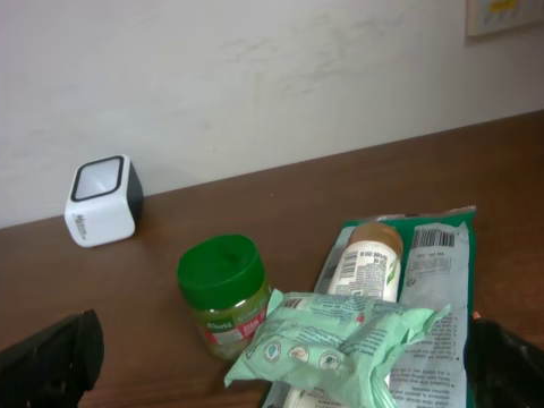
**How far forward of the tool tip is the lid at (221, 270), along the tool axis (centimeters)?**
15.4cm

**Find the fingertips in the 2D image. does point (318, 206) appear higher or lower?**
higher

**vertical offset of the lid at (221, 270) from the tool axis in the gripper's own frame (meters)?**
0.086m down

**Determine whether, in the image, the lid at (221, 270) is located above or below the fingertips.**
above

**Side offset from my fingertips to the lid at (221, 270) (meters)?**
0.040m to the left

